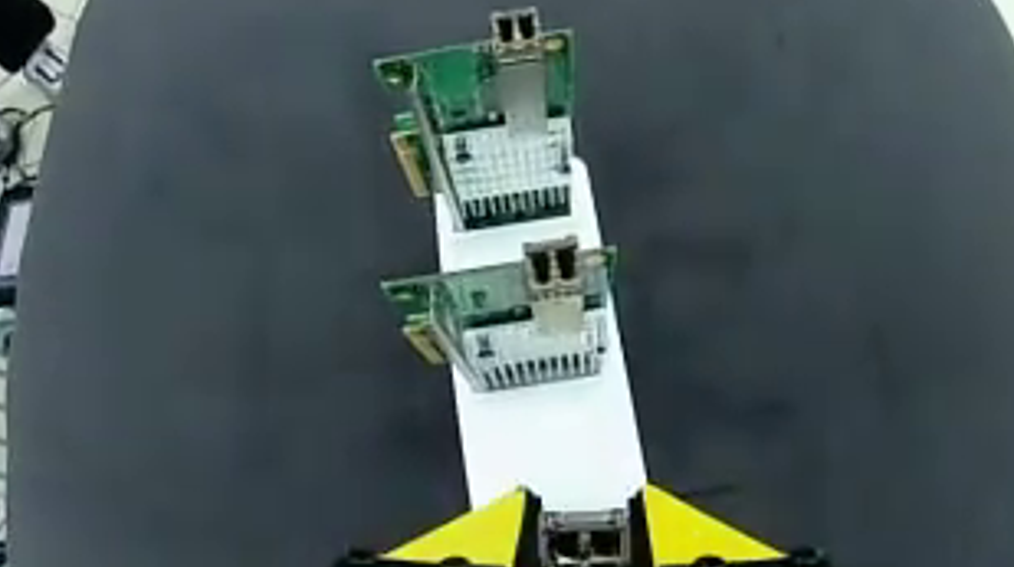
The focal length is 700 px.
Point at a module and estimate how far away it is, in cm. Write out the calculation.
Position in the image: (484, 136)
Endpoints: (393, 142), (573, 106)
Size in the image = √((573 − 393)² + (142 − 106)²) = 184 px
True size ≈ 6.9 cm
Distance from the camera = focal length × true size / size in the image = 700 × 6.9 / 184 = 26.2 cm
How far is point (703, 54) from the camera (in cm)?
39.4
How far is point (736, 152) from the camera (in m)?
0.37
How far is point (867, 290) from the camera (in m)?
0.34
